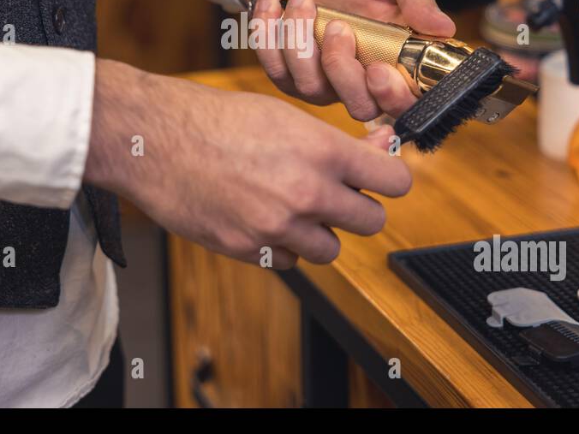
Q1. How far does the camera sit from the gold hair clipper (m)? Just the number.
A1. 1.26

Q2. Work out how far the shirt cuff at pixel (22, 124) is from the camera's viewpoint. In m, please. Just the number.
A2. 1.14

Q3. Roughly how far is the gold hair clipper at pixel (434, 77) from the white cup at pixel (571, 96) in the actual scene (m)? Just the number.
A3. 0.36

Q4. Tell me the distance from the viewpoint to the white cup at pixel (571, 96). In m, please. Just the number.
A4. 1.59

